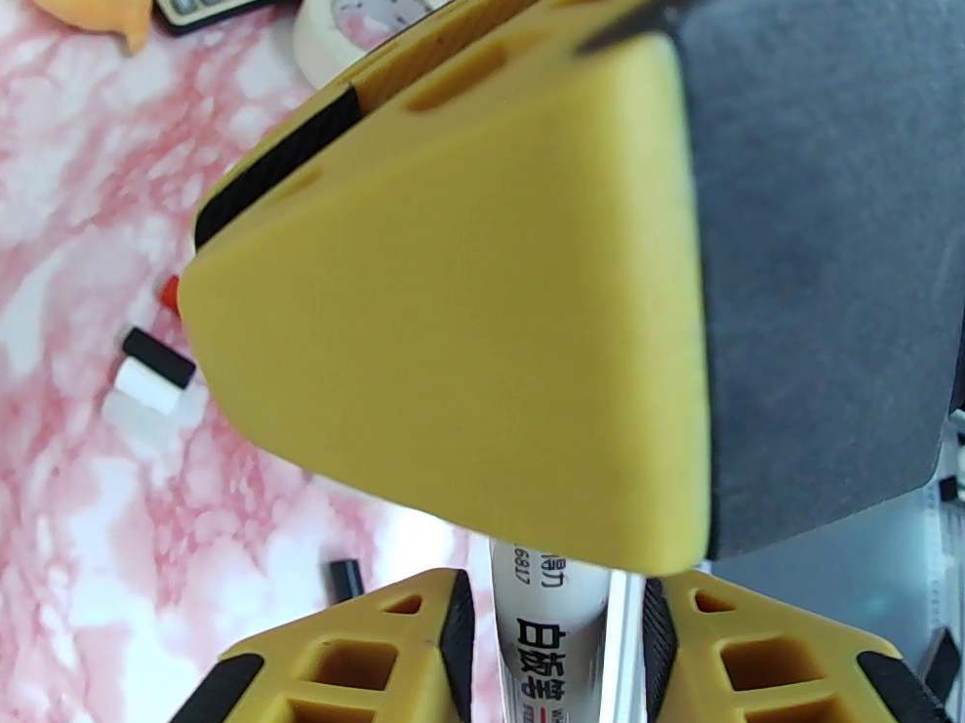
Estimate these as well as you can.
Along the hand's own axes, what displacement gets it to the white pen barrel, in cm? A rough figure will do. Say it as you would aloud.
Zero centimetres right, zero centimetres down and one centimetre back
